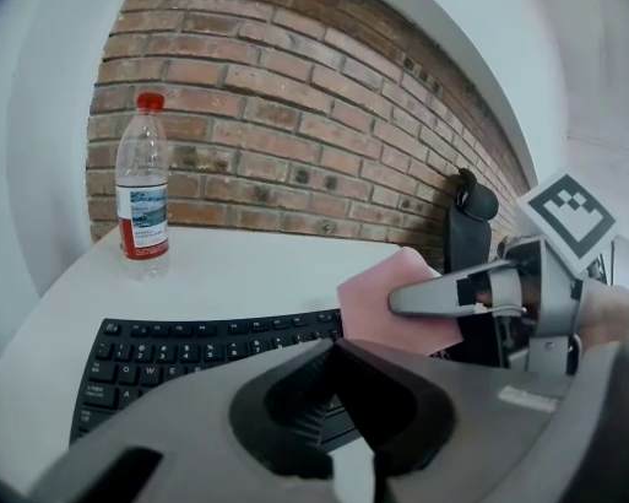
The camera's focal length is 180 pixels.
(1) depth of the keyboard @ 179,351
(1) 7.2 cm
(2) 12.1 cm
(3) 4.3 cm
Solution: (2)
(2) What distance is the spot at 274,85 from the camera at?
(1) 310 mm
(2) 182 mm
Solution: (1)
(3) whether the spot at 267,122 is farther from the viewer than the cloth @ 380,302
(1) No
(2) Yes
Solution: (2)
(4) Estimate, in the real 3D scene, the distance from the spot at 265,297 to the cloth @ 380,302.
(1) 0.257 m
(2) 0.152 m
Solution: (2)
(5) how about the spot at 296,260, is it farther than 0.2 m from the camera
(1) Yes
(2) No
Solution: (1)
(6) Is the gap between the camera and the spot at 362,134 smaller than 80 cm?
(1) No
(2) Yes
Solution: (2)
